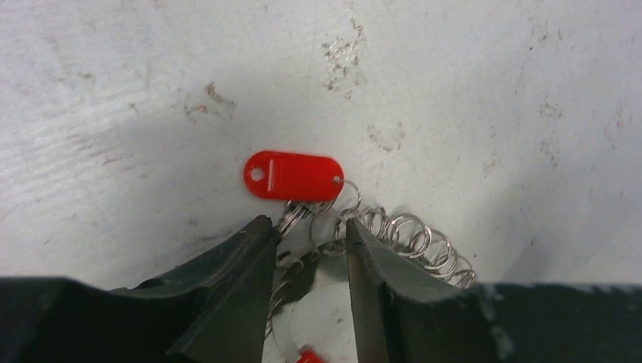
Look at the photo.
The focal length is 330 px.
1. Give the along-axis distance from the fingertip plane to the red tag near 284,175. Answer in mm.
17 mm
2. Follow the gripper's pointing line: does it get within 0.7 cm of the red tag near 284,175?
nope
